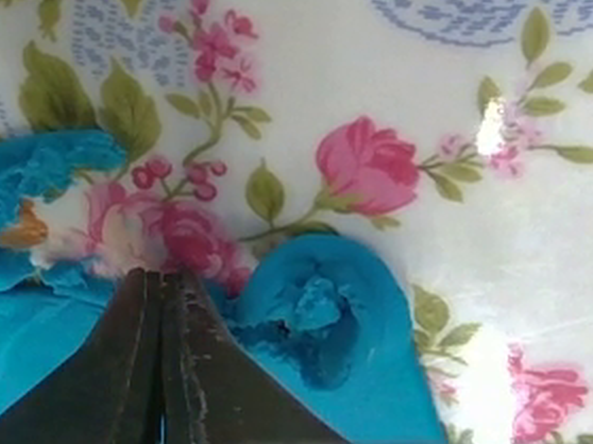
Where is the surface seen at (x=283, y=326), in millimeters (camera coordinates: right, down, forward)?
(-2, 16, 147)

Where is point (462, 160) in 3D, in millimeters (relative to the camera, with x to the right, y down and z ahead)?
(23, -9, 134)

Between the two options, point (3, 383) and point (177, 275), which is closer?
point (177, 275)

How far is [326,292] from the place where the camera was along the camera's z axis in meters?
0.14

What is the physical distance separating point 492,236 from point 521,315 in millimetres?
15

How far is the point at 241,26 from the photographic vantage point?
12.6cm

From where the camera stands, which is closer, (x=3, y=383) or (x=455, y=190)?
(x=455, y=190)

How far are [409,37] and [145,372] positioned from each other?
0.188 feet

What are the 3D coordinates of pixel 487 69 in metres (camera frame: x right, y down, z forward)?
(0.025, -0.020, 0.126)

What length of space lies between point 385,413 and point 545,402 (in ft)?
0.09

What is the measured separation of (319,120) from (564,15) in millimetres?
35

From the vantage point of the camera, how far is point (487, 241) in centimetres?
14.1

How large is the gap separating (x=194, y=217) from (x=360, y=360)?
34 millimetres

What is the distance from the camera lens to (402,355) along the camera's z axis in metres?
0.15

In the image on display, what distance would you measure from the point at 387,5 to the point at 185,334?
5.0 cm

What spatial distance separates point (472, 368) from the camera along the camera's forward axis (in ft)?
0.51

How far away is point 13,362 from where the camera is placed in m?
0.16

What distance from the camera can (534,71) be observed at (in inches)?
4.94

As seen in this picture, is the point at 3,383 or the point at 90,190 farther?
the point at 3,383

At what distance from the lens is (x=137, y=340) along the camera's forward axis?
0.353ft

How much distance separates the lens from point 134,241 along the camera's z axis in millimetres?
148
